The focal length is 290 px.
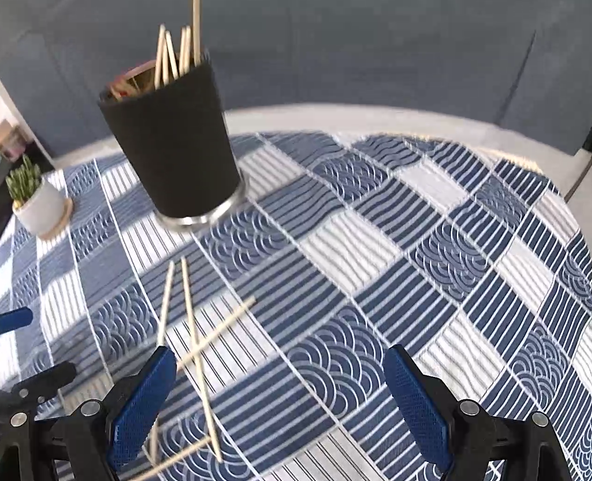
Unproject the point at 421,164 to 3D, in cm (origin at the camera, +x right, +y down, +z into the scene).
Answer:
(15.9, -9.9, 33.0)

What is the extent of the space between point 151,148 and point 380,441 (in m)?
0.30

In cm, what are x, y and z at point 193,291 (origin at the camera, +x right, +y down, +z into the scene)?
(-9.6, 4.7, 25.2)

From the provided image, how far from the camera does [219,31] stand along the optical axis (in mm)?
309

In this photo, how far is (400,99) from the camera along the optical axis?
0.39 metres

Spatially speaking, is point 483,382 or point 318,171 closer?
point 483,382

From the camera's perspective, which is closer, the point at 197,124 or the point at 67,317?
the point at 197,124

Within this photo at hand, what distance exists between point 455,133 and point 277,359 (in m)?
0.46

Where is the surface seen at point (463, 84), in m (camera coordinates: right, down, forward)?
(0.264, -0.251, 0.342)

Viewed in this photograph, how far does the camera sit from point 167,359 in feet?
0.32

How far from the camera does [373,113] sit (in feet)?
1.36

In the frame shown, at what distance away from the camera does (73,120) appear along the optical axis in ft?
1.31

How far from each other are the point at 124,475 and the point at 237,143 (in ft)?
1.35

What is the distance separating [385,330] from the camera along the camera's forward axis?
0.727 ft

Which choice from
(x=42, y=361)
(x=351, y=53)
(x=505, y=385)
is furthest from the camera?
(x=351, y=53)

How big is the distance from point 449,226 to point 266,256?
0.20m

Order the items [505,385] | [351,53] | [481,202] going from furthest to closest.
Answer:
[351,53]
[481,202]
[505,385]

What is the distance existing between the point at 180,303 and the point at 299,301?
0.364ft

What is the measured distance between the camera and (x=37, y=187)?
10.67 inches

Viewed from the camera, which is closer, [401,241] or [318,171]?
[401,241]

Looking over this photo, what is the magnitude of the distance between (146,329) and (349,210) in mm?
235

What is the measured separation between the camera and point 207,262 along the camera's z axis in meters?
0.27

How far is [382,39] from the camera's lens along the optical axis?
0.31 meters
